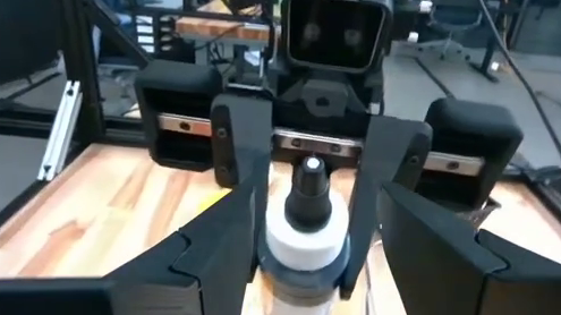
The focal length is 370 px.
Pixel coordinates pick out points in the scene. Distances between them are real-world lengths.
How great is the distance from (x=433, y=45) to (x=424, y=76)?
0.980 metres

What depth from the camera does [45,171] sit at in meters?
0.528

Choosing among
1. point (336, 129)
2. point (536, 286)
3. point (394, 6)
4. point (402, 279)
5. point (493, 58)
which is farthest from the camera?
point (493, 58)

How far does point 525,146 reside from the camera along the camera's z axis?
2.575 meters

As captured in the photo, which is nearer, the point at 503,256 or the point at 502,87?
the point at 503,256

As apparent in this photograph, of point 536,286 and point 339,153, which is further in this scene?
point 339,153

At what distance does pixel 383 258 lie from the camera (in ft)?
1.432

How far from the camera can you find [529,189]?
0.586 m

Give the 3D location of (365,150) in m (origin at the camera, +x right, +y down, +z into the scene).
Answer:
(0.037, -0.003, 0.162)

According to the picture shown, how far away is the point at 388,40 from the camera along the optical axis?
0.169 meters

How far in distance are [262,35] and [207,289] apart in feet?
5.135

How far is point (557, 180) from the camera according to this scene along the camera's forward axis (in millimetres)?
573

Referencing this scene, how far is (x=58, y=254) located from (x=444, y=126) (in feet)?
1.362

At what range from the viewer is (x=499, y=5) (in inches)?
158.59

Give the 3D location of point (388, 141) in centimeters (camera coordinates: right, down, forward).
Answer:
(4.7, -0.7, 16.1)

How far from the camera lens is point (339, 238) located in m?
0.117

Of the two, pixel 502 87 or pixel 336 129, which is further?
pixel 502 87

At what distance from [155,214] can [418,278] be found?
44.1 cm

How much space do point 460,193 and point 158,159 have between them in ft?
0.548

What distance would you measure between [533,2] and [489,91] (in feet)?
5.841

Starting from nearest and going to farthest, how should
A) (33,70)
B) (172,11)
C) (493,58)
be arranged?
(172,11) → (33,70) → (493,58)

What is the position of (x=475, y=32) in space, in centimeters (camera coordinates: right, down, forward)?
(233.7, -150.0, 428.2)

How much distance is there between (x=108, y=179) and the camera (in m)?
0.536
